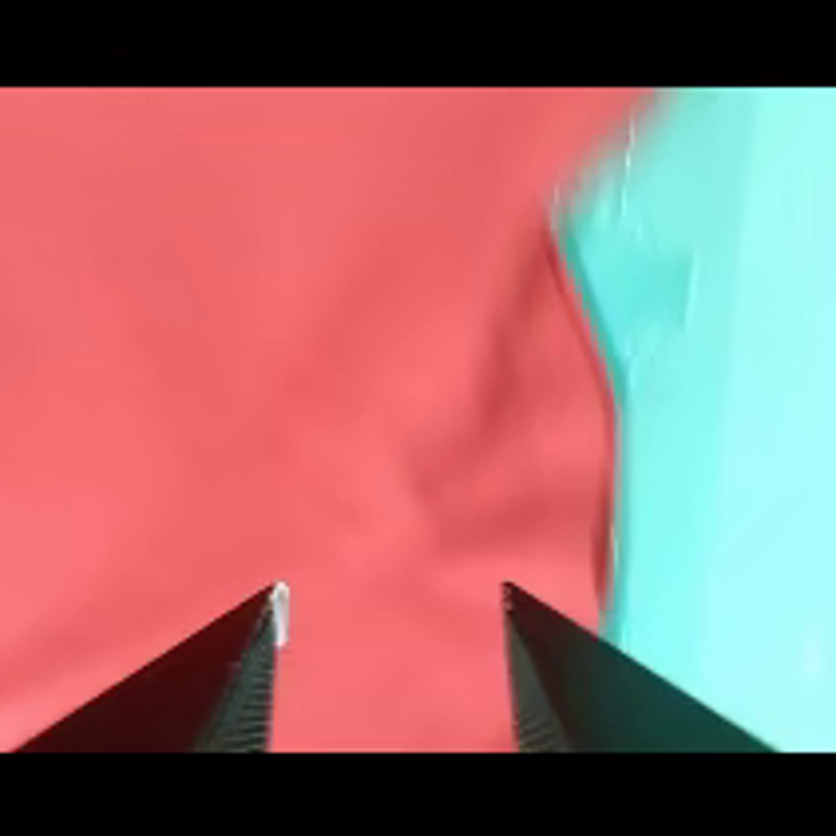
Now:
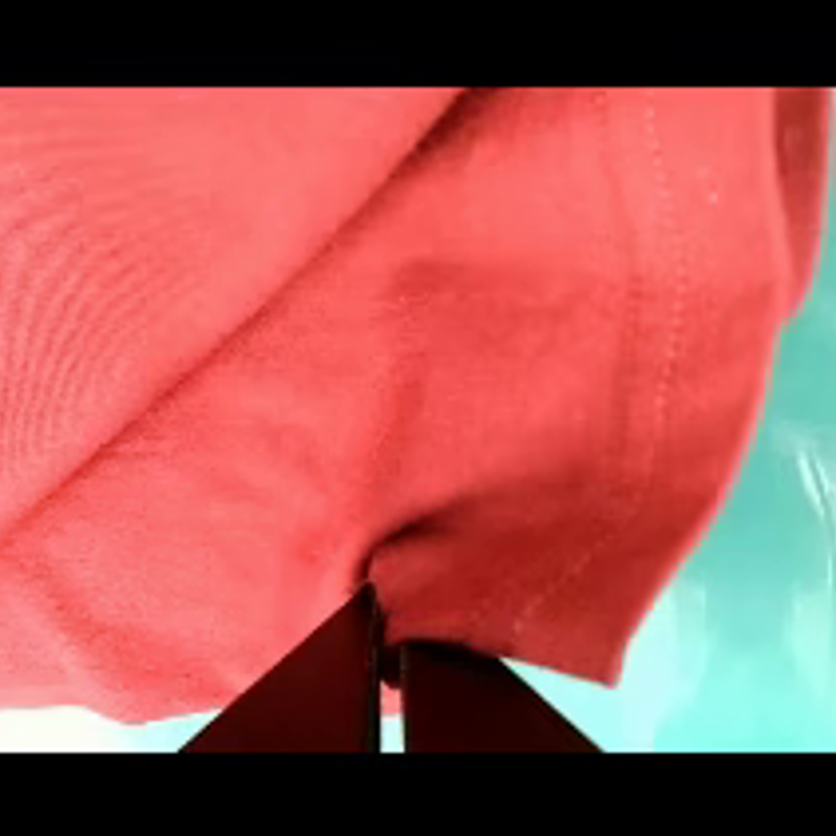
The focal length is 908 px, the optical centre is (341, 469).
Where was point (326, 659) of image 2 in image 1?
on the gripper
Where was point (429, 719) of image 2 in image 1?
on the gripper
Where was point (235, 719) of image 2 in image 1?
on the gripper
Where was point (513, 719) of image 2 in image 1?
on the gripper
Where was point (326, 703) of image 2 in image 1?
on the gripper
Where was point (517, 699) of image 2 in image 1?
on the gripper
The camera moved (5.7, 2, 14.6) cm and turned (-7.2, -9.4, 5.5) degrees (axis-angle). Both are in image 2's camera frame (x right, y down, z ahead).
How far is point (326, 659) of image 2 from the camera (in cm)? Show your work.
Match in image 1: it moves with the camera, so can't triangulate
Depth ≈ 13.1 cm
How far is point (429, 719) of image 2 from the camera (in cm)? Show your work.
Match in image 1: it moves with the camera, so can't triangulate
Depth ≈ 11.4 cm
